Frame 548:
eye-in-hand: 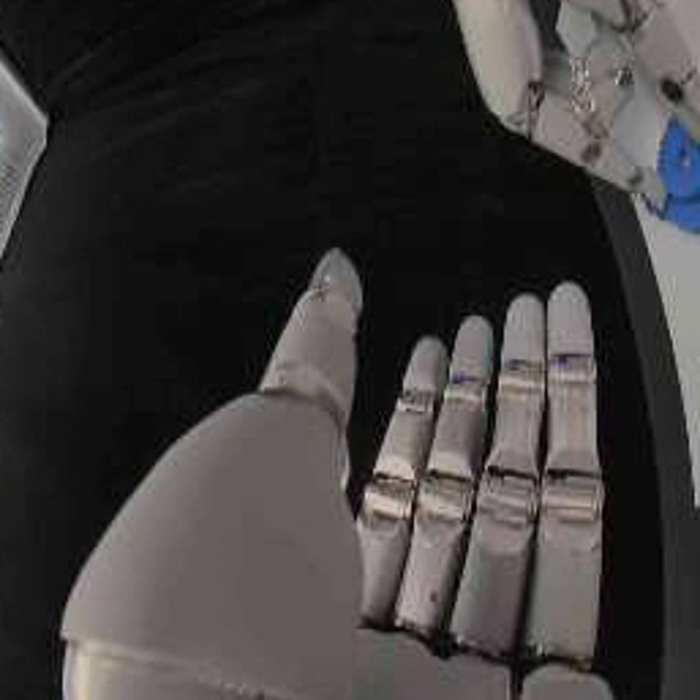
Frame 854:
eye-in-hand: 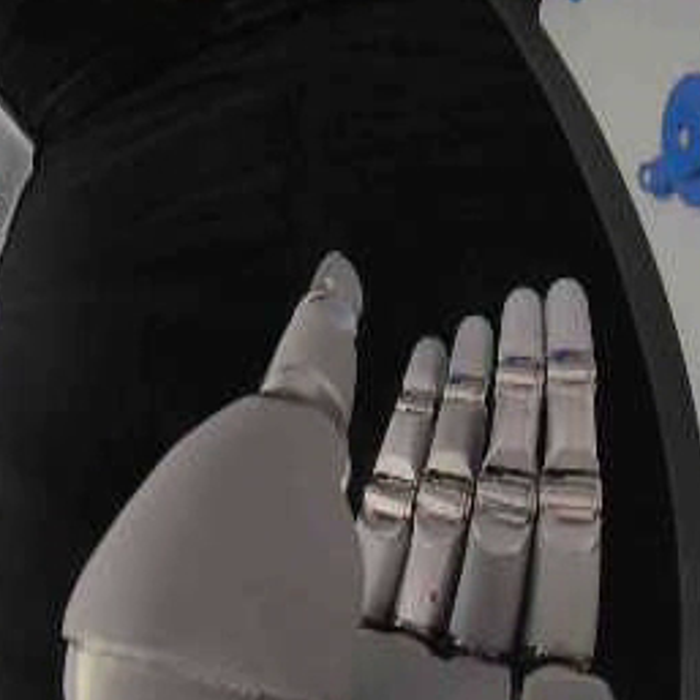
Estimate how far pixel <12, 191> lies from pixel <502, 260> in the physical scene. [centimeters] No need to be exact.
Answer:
Estimated: 196 cm.
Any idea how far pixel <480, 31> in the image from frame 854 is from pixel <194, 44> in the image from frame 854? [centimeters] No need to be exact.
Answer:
They're about 105 cm apart.
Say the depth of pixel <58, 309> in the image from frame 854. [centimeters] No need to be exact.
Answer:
Roughly 92 cm from the viewpoint.
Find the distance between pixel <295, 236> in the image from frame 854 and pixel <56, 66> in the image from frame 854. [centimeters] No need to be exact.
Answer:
Roughly 132 cm.
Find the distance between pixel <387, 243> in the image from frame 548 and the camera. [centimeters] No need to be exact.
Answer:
80 cm.
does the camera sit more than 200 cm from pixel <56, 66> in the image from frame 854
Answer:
nope
